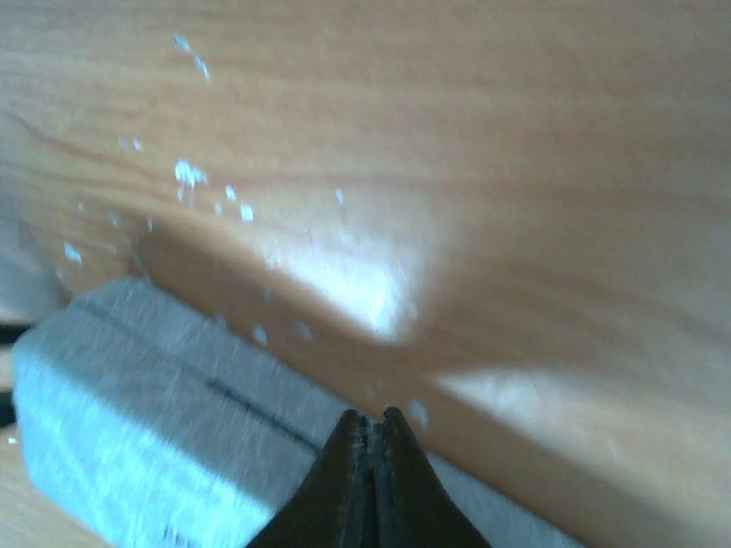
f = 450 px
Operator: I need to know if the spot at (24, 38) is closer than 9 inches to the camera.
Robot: yes
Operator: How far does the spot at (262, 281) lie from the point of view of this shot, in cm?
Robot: 10.9 centimetres
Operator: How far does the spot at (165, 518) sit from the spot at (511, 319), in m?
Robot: 0.092 metres
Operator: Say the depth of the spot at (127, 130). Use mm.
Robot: 104 millimetres
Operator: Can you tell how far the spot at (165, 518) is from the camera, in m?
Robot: 0.105 metres
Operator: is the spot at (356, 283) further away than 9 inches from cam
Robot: no
